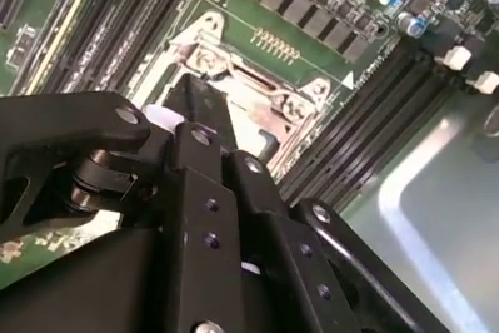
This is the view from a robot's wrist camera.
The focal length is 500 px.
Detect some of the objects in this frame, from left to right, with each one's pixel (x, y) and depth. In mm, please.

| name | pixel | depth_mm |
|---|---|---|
| black RAM slot | [404, 92] | 208 |
| cylindrical capacitor | [409, 24] | 189 |

